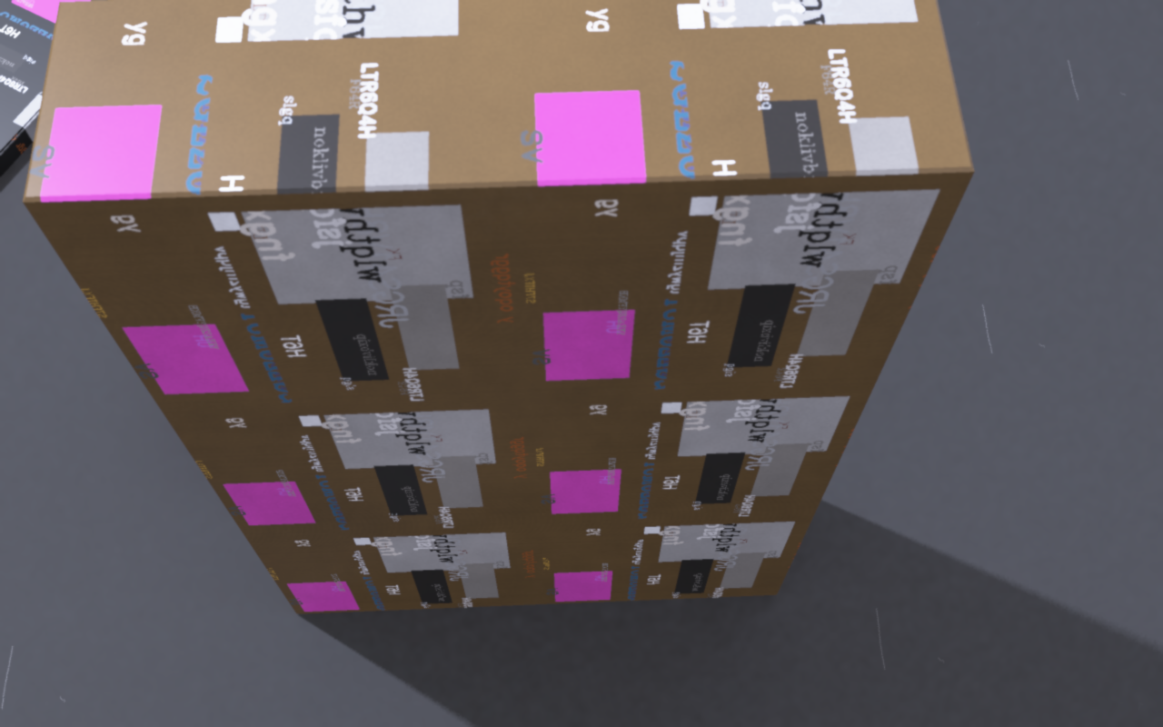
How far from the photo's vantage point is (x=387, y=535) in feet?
1.494

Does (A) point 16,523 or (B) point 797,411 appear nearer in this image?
(B) point 797,411

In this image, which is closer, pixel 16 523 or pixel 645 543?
pixel 645 543

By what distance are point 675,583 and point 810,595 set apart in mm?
61

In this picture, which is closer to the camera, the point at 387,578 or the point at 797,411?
the point at 797,411

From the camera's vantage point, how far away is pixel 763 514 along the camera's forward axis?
17.83 inches

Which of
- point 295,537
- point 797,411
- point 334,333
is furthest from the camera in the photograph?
point 295,537

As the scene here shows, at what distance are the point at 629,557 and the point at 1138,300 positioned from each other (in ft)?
0.936

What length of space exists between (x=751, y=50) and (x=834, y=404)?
124 mm

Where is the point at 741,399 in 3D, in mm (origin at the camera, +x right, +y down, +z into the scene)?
(45, 10, 368)

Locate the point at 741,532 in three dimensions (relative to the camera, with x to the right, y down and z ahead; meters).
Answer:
(0.057, 0.060, 0.468)

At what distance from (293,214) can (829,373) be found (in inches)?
6.09

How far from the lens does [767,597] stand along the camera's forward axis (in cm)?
53.9

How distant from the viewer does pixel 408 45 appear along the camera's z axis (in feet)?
0.940

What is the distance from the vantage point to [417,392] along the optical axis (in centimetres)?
35.5

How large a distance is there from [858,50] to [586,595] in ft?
0.974

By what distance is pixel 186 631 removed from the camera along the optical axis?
53.1cm

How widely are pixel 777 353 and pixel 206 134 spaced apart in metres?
0.154

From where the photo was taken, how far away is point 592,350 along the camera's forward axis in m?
0.338

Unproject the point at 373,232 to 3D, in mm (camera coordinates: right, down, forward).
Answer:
(-45, -29, 284)

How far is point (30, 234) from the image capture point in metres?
0.617

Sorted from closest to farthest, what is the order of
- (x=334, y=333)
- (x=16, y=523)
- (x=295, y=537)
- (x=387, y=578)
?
1. (x=334, y=333)
2. (x=295, y=537)
3. (x=387, y=578)
4. (x=16, y=523)

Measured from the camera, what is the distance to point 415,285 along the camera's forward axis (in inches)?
12.00
